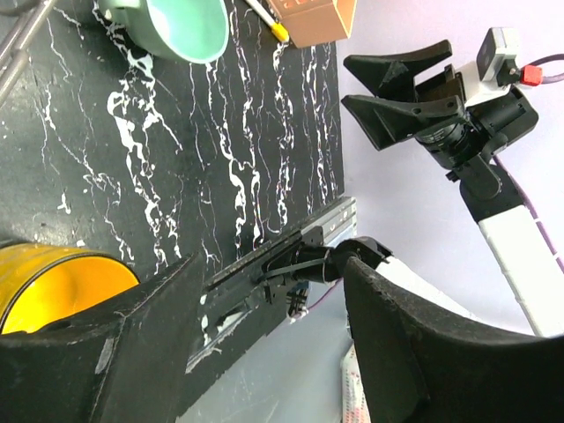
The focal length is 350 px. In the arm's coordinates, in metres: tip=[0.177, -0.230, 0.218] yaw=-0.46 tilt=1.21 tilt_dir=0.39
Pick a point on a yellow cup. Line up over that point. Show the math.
Yellow cup: at (49, 282)
Where the gripper would land: (33, 227)
Error right in the picture ≈ 0.004 m
Error up in the picture ≈ -0.040 m
Picture right, in the arm's axes = (cos(yaw), sin(yaw)) = (cos(-0.46), sin(-0.46)) = (0.896, -0.444)
Picture up, in the arm's axes = (-sin(yaw), cos(yaw)) = (0.444, 0.896)
Move = error right × picture right + error up × picture up = 0.004 × (0.896, -0.444) + (-0.040) × (0.444, 0.896) = (-0.014, -0.038) m
Goal = tip + move = (0.177, -0.230) + (-0.014, -0.038) = (0.163, -0.268) m
Length of the move = √((-0.014)² + (-0.038)²) = 0.040 m
Lined up to begin with (within 0.02 m)? 0.040 ≥ 0.02, so no
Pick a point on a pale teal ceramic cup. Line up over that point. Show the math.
Pale teal ceramic cup: at (177, 30)
Where the gripper would land: (33, 227)
Error right in the picture ≈ 0.128 m
Error up in the picture ≈ 0.182 m
Picture right, in the arm's axes = (cos(yaw), sin(yaw)) = (cos(-0.46), sin(-0.46)) = (0.896, -0.444)
Picture up, in the arm's axes = (-sin(yaw), cos(yaw)) = (0.444, 0.896)
Move = error right × picture right + error up × picture up = 0.128 × (0.896, -0.444) + 0.182 × (0.444, 0.896) = (0.195, 0.106) m
Goal = tip + move = (0.177, -0.230) + (0.195, 0.106) = (0.372, -0.124) m
Length of the move = √(0.195² + 0.106²) = 0.222 m
Lined up to begin with (within 0.02 m)? 0.222 ≥ 0.02, so no
